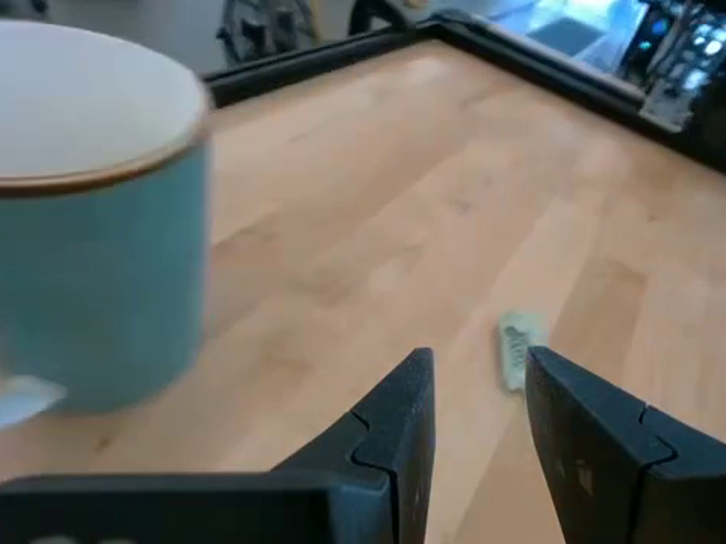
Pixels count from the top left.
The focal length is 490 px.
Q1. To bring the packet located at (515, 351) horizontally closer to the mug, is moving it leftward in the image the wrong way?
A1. no

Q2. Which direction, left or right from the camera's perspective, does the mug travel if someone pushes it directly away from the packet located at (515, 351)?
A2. left

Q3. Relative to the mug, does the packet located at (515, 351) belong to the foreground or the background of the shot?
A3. the background

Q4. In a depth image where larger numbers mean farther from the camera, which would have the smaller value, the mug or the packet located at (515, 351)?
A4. the mug

